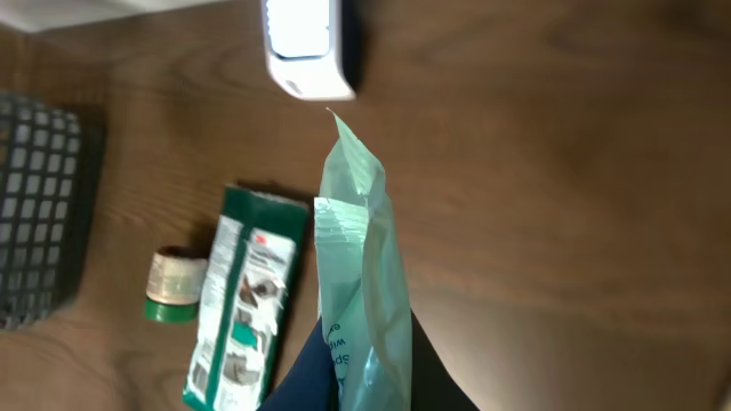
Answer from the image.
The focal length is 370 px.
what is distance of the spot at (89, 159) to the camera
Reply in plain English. I'd estimate 24.2 inches.
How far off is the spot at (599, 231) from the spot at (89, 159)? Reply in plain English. Estimated: 28.8 inches.
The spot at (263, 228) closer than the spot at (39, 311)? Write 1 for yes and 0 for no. 1
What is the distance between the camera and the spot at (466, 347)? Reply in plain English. The depth is 14.1 inches.
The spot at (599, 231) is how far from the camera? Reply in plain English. Depth: 12.6 inches.
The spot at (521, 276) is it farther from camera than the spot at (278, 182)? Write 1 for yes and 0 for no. 0
